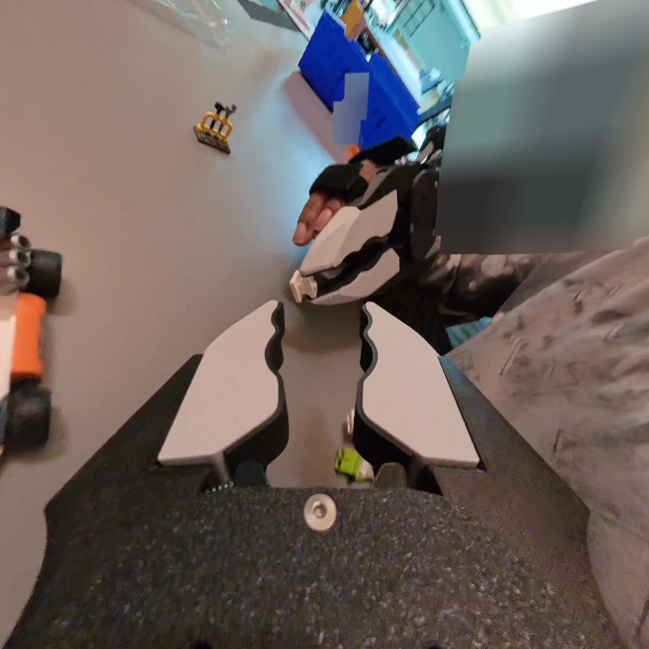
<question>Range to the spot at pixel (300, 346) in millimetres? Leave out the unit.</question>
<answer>227</answer>
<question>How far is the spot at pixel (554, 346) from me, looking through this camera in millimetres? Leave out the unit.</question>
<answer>258</answer>
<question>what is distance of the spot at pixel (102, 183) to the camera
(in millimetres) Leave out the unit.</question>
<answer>171</answer>
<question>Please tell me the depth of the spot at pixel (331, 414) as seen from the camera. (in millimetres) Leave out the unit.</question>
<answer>217</answer>
